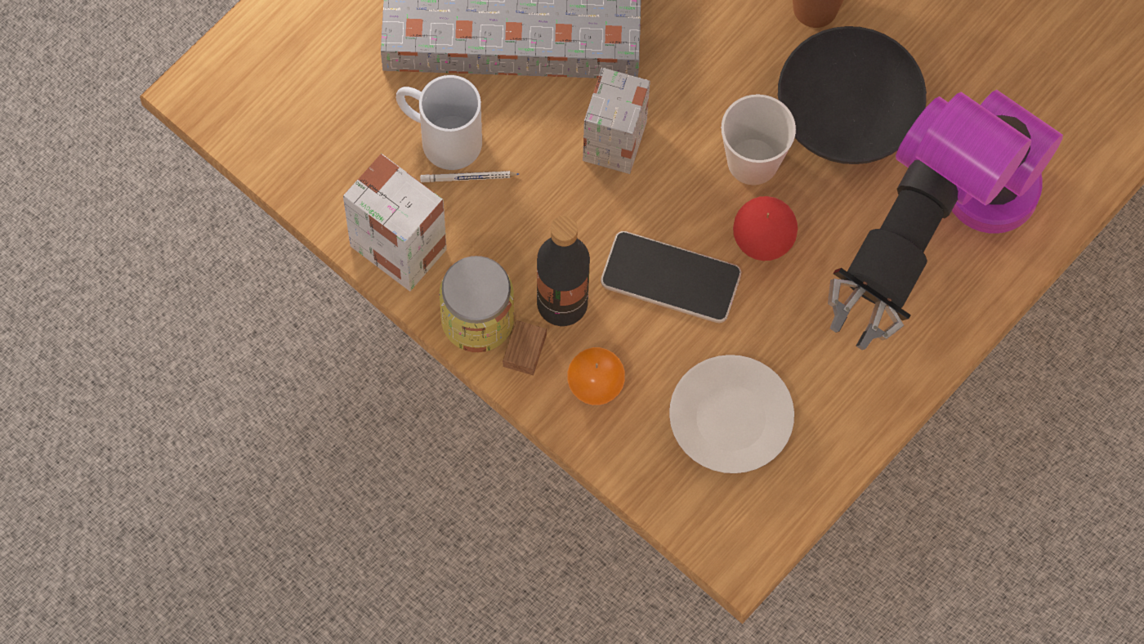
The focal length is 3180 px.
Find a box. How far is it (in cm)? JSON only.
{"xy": [615, 120], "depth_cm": 367.7}
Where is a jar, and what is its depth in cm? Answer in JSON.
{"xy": [476, 304], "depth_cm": 360.8}
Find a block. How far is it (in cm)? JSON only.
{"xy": [525, 347], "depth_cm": 367.9}
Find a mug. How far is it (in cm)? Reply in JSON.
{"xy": [447, 120], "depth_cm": 379.9}
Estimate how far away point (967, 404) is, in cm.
434.8
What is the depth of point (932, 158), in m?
3.42
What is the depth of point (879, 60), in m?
3.81
